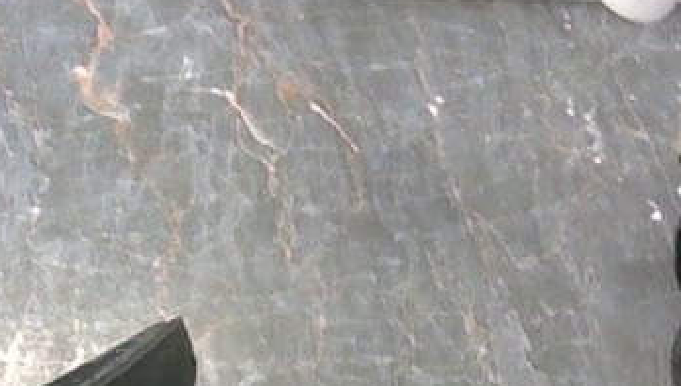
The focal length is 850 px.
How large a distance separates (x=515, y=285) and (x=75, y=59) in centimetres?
22.6

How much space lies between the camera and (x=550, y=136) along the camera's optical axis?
17.26 inches

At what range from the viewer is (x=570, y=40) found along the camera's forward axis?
0.475 m

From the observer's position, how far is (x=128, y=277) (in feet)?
1.171

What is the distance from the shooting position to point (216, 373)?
1.128ft

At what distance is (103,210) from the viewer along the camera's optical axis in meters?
0.370

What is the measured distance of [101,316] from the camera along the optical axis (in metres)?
0.347

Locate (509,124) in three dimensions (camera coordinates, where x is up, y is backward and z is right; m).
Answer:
(0.035, -0.437, 0.089)

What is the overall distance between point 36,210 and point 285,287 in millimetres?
106

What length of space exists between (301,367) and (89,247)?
0.099 meters

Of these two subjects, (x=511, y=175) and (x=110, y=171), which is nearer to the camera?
(x=110, y=171)

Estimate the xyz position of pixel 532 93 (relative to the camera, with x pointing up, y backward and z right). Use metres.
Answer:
(0.054, -0.451, 0.104)

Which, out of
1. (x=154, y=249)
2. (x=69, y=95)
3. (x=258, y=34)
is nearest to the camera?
(x=154, y=249)

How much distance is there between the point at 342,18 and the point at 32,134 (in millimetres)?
163

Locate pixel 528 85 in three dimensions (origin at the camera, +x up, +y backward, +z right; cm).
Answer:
(5.8, -45.3, 10.3)

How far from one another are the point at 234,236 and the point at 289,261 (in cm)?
2.6

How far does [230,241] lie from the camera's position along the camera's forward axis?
0.373m

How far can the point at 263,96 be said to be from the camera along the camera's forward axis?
414mm

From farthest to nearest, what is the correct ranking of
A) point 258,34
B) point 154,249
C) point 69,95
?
point 258,34 → point 69,95 → point 154,249

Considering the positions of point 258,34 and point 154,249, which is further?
point 258,34

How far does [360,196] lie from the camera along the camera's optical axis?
0.398m

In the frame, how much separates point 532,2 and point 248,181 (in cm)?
20.7

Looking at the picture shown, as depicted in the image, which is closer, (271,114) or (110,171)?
(110,171)
